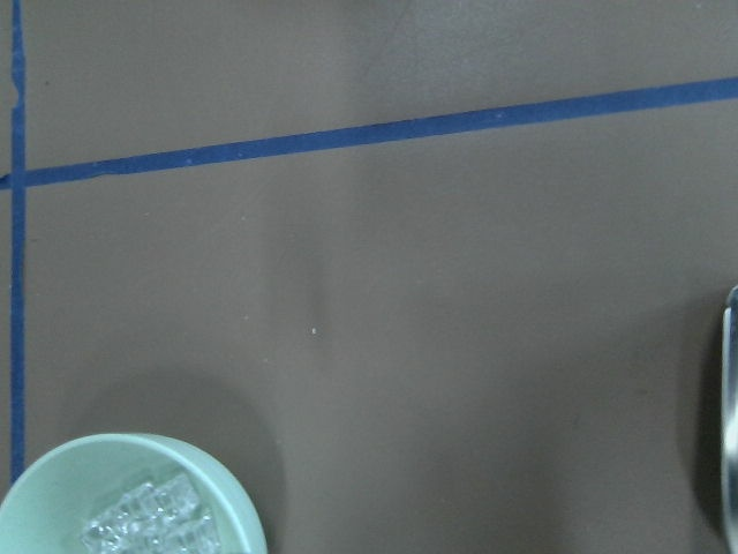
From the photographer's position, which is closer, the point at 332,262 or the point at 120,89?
the point at 332,262

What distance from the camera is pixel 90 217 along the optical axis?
0.313 m

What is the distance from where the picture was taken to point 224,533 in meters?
0.274

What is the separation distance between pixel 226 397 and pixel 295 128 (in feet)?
0.498

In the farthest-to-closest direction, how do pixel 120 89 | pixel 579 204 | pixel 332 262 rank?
pixel 120 89
pixel 332 262
pixel 579 204

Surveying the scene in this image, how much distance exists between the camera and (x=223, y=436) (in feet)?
0.952

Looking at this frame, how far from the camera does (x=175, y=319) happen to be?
29.9 cm

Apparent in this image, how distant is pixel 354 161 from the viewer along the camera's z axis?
285 mm

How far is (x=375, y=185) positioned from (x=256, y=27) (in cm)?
11.5

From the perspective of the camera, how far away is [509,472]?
26.2 centimetres

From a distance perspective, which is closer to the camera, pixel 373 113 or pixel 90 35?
pixel 373 113

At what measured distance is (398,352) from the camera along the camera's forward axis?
0.902ft

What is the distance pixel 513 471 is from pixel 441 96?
0.193 metres

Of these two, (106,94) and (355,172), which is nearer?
(355,172)

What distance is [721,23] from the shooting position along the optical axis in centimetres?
25.4

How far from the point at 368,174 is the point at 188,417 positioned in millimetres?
165

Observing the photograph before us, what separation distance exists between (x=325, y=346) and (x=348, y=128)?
0.117 meters

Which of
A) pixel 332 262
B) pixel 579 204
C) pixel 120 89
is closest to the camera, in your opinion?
pixel 579 204

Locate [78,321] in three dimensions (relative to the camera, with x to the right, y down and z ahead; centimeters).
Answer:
(-17.0, 2.7, 31.1)

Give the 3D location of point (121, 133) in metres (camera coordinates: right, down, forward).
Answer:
(-0.146, -0.083, 0.312)

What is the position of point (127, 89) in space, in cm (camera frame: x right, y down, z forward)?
(-14.3, -10.9, 31.3)

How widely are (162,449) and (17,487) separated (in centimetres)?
8.3

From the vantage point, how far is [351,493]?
0.275m
